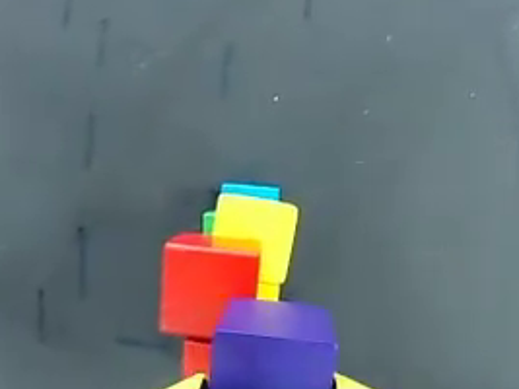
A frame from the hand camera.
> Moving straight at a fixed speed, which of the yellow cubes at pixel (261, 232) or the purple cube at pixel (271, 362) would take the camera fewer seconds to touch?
the purple cube
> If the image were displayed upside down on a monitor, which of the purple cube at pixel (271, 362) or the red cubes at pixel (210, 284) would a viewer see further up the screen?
the purple cube
